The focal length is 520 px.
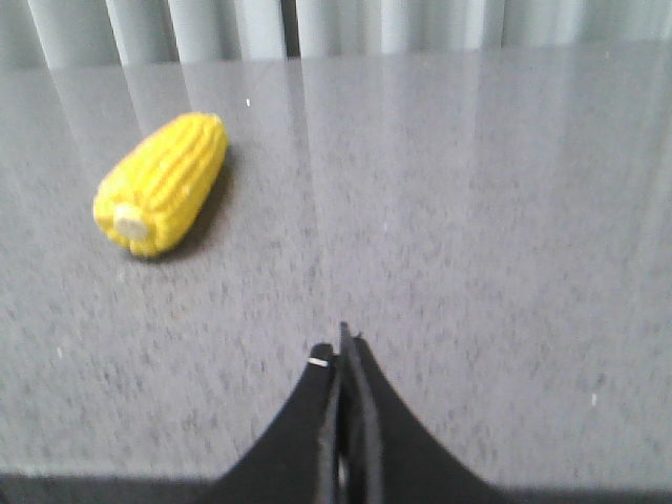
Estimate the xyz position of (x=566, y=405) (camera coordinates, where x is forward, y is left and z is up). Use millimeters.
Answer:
(192, -86, -61)

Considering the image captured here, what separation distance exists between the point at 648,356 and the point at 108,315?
240mm

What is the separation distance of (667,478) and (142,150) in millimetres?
294

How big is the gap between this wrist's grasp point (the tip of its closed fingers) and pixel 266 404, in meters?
0.094

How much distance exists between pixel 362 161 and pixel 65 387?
0.259 metres

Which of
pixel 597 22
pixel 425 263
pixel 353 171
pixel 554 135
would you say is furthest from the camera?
pixel 597 22

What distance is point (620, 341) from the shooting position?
0.218m

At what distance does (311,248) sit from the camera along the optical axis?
29.5 centimetres

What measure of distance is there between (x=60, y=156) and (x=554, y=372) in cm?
41.9

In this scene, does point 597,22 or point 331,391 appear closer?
point 331,391

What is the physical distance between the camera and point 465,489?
2.45 inches

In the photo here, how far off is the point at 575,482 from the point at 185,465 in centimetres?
13.0

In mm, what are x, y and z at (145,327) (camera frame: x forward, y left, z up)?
(244, 88, -41)

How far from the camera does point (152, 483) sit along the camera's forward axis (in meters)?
0.179

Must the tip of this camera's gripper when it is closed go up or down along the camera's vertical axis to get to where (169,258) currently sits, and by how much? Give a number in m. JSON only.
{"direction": "up", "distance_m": 0.021}

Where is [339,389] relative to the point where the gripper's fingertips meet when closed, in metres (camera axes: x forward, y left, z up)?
(-0.026, 0.002, 0.006)

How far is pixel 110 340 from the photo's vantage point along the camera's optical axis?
0.777 feet

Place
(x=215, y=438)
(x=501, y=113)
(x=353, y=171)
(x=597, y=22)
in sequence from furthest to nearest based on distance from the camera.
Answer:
(x=597, y=22), (x=501, y=113), (x=353, y=171), (x=215, y=438)

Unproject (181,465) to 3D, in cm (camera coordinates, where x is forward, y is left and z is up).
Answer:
(18.1, 5.3, -7.8)

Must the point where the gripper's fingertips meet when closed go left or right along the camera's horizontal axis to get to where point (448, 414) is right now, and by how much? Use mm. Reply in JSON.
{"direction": "right", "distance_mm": 40}

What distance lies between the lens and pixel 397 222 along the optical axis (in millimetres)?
315

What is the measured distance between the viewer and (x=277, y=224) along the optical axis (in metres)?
0.322

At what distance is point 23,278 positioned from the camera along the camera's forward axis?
0.936ft

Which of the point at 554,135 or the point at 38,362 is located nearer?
the point at 38,362

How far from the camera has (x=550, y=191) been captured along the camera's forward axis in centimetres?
33.8

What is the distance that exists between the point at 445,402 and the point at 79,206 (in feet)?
0.934

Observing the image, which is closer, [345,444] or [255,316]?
[345,444]
